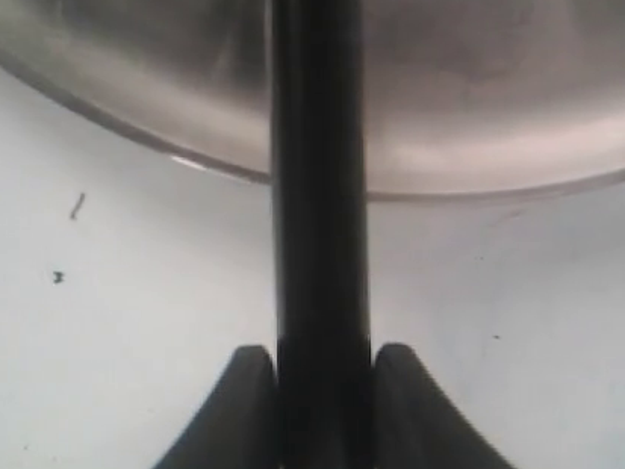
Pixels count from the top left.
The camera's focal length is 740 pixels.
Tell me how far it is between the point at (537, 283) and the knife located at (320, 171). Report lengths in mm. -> That's roughly 86 mm.
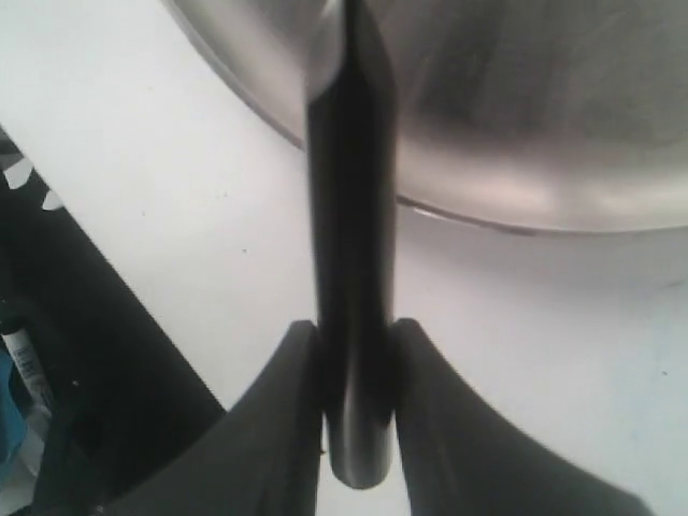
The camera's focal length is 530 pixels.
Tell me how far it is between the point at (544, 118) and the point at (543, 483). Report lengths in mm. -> That's roughly 112 mm.
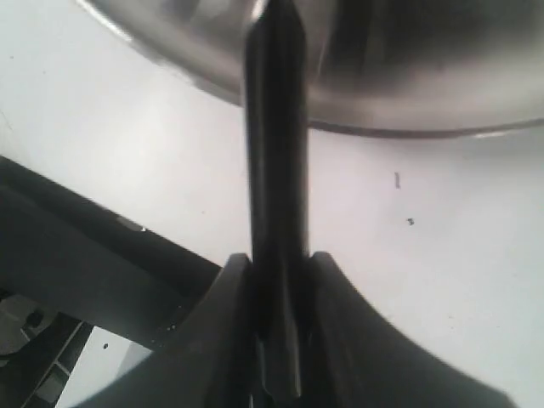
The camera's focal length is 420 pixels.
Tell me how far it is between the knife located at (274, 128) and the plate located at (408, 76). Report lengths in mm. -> That's roughly 62 mm.
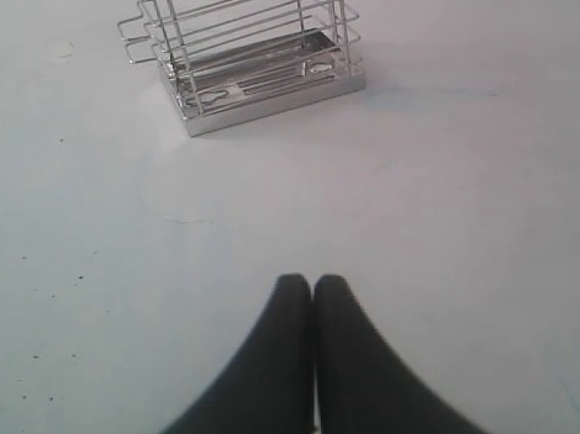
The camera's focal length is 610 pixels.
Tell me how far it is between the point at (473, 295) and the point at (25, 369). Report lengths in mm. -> That's roughly 226 mm.
